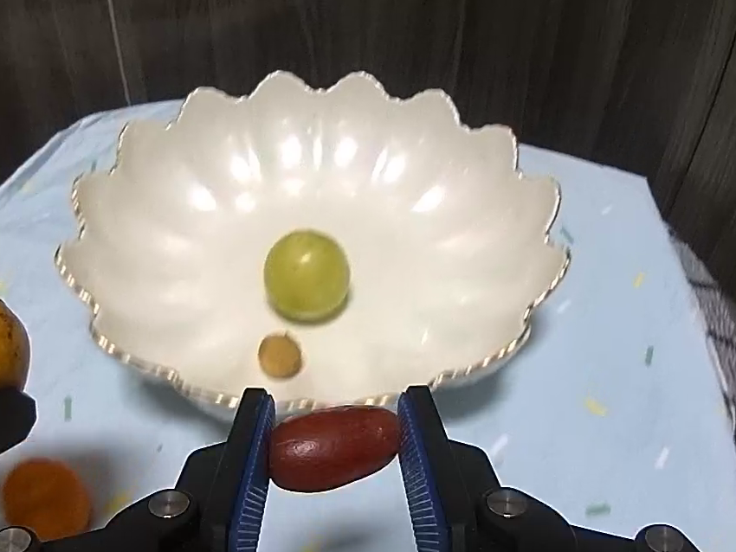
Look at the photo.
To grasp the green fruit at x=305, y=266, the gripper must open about 4.6 cm.
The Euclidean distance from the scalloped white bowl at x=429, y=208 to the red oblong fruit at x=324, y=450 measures 27.8 cm.
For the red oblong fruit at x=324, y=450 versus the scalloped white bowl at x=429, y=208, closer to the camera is the red oblong fruit.
